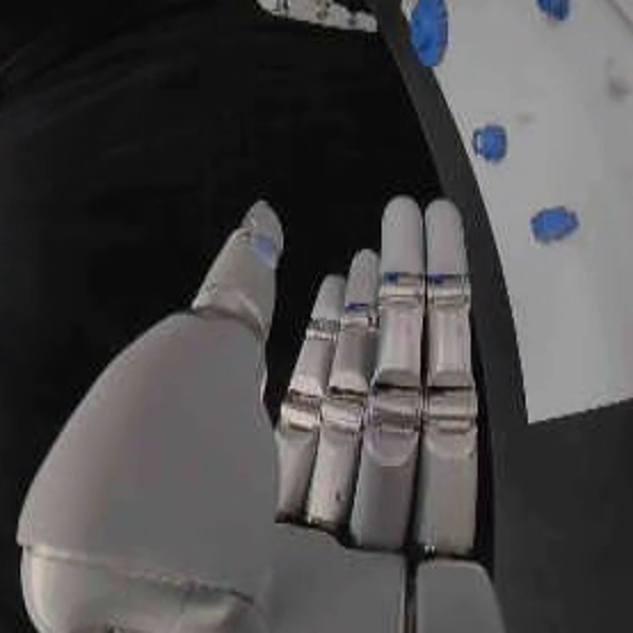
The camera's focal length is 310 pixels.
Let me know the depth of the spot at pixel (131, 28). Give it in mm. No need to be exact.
The camera is 999 mm from the spot at pixel (131, 28).

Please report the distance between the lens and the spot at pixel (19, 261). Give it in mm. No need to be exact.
Approximately 648 mm.

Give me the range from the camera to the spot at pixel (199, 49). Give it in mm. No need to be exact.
Roughly 904 mm from the viewpoint.

